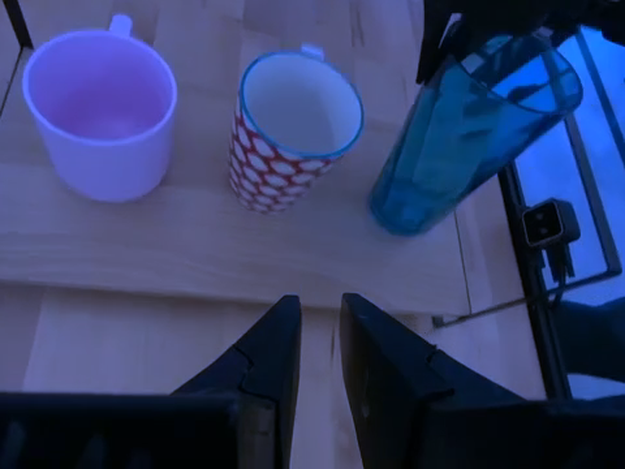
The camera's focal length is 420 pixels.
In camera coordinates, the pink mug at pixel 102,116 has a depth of 31.0 centimetres.
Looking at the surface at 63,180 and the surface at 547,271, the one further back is the surface at 547,271.
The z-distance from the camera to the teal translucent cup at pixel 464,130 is 27.7 centimetres.
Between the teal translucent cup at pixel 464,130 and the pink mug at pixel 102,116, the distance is 26.0 centimetres.
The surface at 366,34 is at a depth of 56.4 centimetres.
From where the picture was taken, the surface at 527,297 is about 46.4 centimetres away.
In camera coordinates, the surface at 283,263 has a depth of 34.0 centimetres.
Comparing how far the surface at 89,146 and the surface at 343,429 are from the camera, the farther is the surface at 343,429.
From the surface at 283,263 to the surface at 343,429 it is 14.5 centimetres.
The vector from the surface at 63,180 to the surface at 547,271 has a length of 48.3 centimetres.
